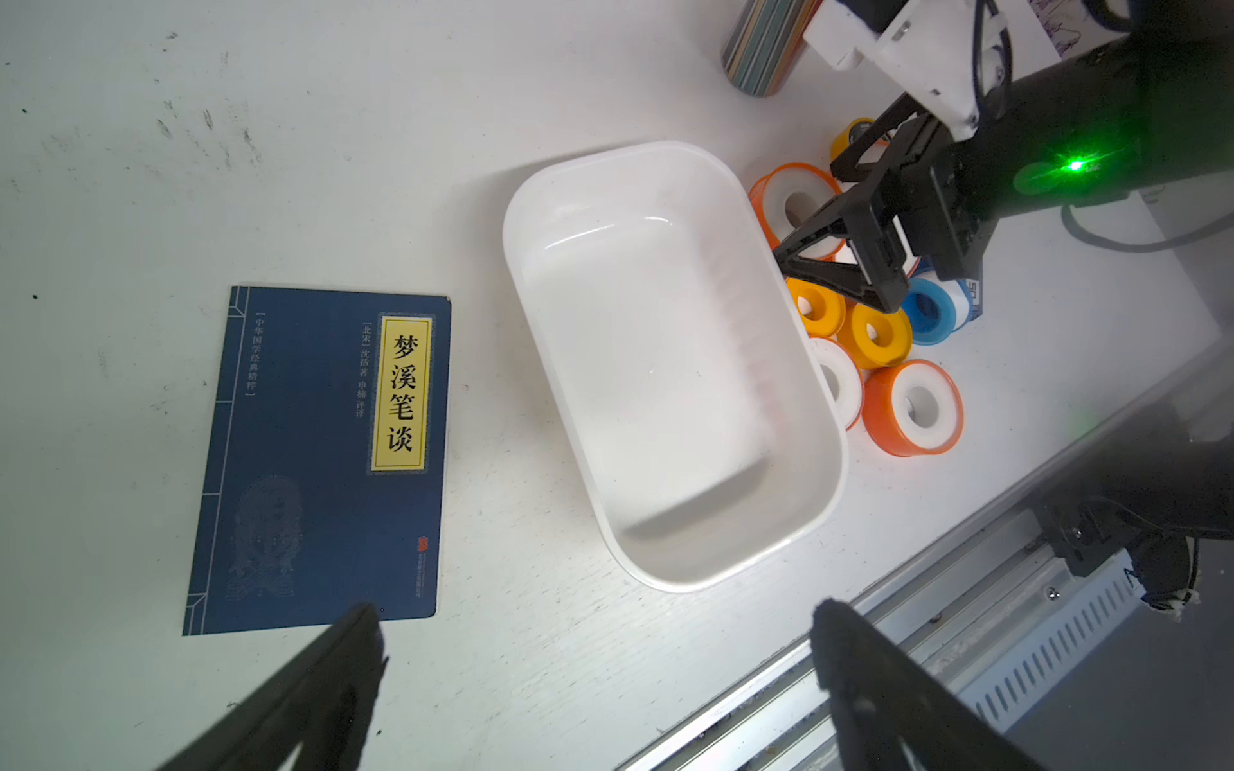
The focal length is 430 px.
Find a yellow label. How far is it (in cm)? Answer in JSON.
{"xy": [400, 421], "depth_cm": 26.7}
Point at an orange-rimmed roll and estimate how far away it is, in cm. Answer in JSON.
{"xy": [914, 408], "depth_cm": 34.7}
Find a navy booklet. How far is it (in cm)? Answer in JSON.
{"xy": [319, 520], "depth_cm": 24.8}
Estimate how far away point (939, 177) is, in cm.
20.5
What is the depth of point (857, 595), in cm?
32.0
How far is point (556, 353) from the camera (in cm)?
30.0
